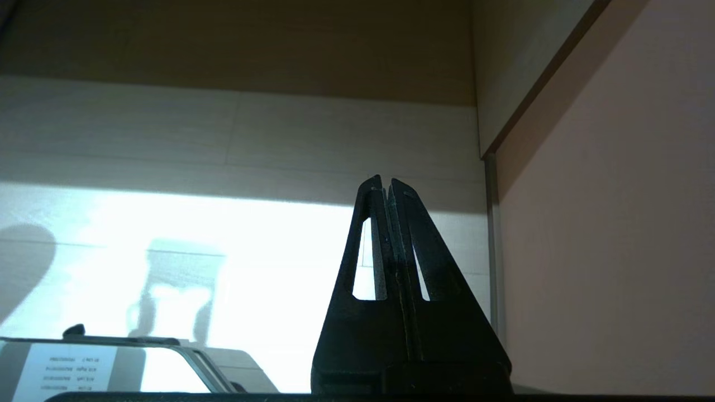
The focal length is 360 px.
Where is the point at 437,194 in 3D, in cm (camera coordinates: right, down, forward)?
(16.2, -1.6, 75.6)

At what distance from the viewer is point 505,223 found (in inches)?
26.39

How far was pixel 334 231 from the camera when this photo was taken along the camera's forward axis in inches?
28.55

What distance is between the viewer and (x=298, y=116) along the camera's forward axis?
816mm

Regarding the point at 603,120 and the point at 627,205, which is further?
the point at 603,120

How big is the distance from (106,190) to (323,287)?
0.494 m

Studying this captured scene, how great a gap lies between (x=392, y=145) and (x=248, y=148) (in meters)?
0.313

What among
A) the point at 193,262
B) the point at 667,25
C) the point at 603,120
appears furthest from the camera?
the point at 193,262

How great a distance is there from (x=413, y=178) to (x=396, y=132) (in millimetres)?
115

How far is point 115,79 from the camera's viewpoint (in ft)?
2.763

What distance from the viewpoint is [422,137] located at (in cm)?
80.3

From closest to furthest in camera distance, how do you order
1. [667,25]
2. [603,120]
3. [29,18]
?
[667,25] → [603,120] → [29,18]

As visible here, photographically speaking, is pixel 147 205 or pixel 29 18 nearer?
pixel 147 205

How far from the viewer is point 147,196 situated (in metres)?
0.743

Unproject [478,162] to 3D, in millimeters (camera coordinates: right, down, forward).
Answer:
(257, -84, 784)

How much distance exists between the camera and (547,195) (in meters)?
0.530

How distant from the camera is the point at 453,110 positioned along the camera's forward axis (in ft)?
2.721

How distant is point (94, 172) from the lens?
0.760 meters

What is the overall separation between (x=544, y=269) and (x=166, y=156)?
0.754 m

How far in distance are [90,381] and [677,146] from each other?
2.111ft

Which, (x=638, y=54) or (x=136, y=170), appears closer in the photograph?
(x=638, y=54)

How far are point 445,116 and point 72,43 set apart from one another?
2.993 feet

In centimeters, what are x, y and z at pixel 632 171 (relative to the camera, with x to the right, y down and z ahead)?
(28.1, -3.1, 37.1)
